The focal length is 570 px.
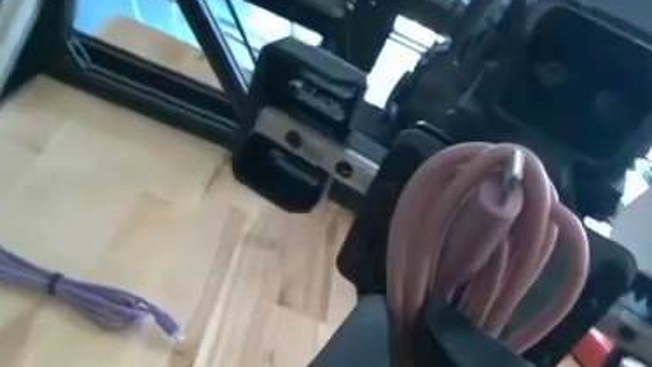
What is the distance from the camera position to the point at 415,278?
0.101 meters

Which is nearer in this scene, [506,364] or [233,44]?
[506,364]

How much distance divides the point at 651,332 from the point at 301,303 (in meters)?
0.330

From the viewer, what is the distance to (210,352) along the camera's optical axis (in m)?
0.395

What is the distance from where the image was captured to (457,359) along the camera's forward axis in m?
0.076

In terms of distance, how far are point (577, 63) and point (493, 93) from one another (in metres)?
0.027

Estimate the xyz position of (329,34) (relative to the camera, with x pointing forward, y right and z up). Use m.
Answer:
(0.929, 0.007, 0.239)

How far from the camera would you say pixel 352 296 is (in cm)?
49.3

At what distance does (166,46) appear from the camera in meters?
0.689

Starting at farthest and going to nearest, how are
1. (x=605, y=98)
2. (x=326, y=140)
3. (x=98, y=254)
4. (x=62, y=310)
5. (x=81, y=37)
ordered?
(x=81, y=37) > (x=98, y=254) > (x=62, y=310) > (x=326, y=140) > (x=605, y=98)

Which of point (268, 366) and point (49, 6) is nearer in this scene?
point (268, 366)

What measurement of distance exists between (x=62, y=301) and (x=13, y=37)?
252 mm

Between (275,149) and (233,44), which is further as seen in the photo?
(233,44)

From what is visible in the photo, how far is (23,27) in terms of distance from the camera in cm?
50.8

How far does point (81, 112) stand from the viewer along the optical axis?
547 mm

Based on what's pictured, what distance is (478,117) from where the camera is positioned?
7.08 inches

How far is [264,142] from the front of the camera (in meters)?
0.212

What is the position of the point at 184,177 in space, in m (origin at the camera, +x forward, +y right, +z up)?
(0.533, -0.130, 0.005)

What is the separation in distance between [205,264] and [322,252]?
0.116 meters

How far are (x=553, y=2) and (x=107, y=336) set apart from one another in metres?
0.337

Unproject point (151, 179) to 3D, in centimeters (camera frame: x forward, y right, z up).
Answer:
(51.3, -15.4, 0.3)

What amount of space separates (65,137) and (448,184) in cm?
48.1

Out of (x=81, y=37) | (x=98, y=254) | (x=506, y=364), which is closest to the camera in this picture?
(x=506, y=364)
